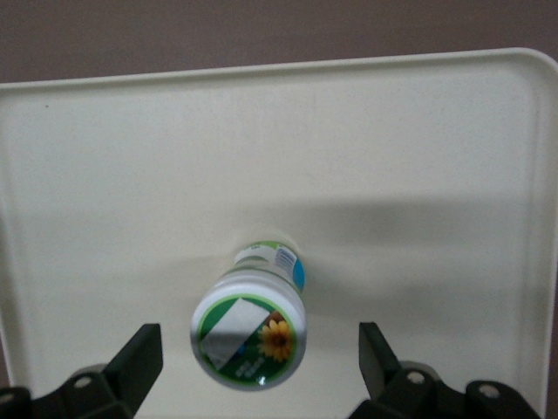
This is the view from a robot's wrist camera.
Measured in 3D, the distance from the surface at (317, 148) to the cream-beige tray at (419, 131) is 6.6 cm.
Of the green gum at (251, 328) and the cream-beige tray at (419, 131), the one farther from the camera is the cream-beige tray.
Seen from the camera, the surface at (51, 358) lies at a depth of 25.9 cm.
Between the surface at (393, 251) and the green gum at (251, 328), the distance is 12.0 cm.
The nearer to the camera, of the surface at (130, 406) and the surface at (180, 29), is the surface at (130, 406).
The estimated depth of the surface at (333, 239) from the camera is 22.9 cm.
The vector from the surface at (130, 406) to the surface at (180, 29) has a length of 21.1 cm.
